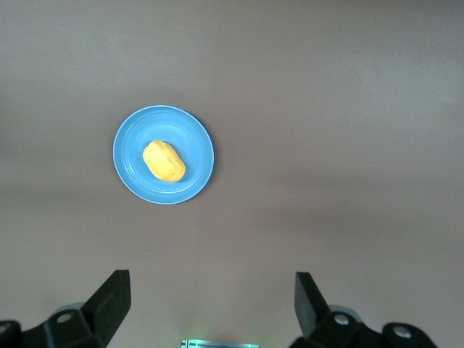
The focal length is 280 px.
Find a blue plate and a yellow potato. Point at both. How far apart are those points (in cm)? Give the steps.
Blue plate: at (171, 125), depth ≈ 55.2 cm
Yellow potato: at (162, 159), depth ≈ 52.2 cm
Difference across the image ≈ 7.0 cm
Depth difference = 55.2 - 52.2 = 3.0 cm
Total distance = √(difference across the image² + depth difference²) = √(7.0² + 3.0²) = 7.6 cm
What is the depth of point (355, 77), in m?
0.54
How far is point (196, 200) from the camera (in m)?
0.59
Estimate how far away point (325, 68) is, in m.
0.53
